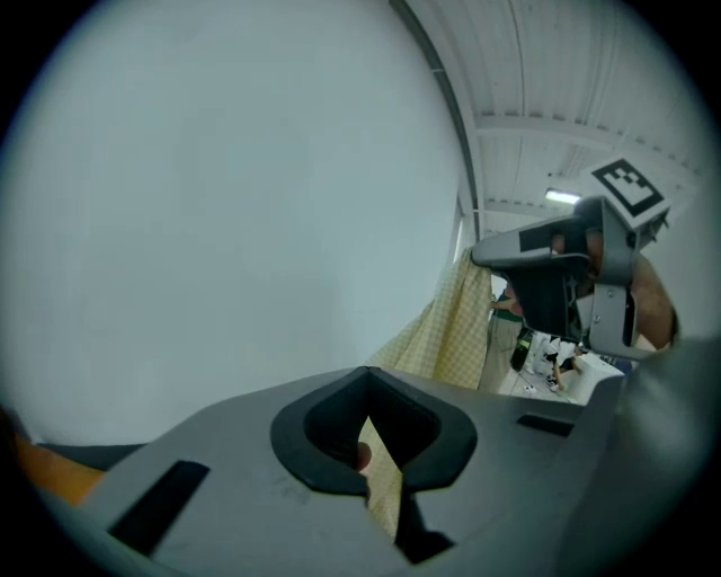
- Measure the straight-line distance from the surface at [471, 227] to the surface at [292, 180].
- 157.5 in
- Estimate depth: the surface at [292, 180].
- 12.3 in
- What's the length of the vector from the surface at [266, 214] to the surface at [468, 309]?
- 14.4 in
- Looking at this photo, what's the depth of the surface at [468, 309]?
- 6.0 in
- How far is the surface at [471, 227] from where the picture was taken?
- 128.3 in
